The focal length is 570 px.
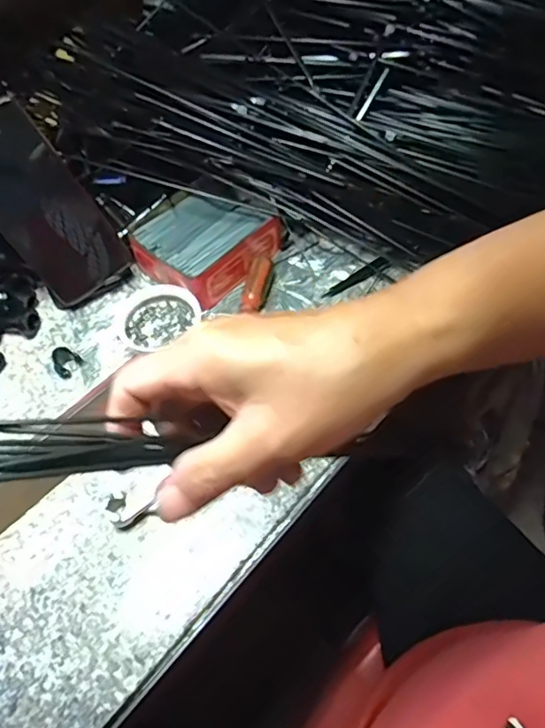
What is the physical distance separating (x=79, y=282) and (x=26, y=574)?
0.781m

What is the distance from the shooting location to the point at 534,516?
125.1 cm

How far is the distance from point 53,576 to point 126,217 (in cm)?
34.6

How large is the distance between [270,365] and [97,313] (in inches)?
15.26

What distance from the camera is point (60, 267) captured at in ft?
3.548

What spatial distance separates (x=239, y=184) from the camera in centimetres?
55.3

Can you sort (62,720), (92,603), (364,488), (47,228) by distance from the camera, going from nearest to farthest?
1. (62,720)
2. (92,603)
3. (364,488)
4. (47,228)

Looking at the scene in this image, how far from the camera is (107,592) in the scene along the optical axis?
15.85 inches

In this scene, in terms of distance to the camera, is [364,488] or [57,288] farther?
[57,288]

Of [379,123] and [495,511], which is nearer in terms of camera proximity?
[379,123]

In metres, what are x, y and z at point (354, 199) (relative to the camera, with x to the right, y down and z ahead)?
(0.075, -0.151, 0.527)

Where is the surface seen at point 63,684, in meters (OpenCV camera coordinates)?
(-0.136, 0.208, 0.371)

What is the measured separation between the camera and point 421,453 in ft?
2.071

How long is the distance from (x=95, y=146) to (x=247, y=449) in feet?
1.530

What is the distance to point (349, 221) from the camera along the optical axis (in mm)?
539

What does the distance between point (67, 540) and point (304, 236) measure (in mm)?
363

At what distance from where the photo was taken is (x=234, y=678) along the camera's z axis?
91.0 centimetres

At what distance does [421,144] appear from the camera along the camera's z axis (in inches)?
21.02

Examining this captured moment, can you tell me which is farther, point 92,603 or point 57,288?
point 57,288

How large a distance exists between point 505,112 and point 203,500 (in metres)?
0.487

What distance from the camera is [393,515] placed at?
63.0 cm

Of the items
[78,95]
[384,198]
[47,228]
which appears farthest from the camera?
[47,228]

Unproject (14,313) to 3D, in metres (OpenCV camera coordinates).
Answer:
(-0.237, -0.047, 0.525)
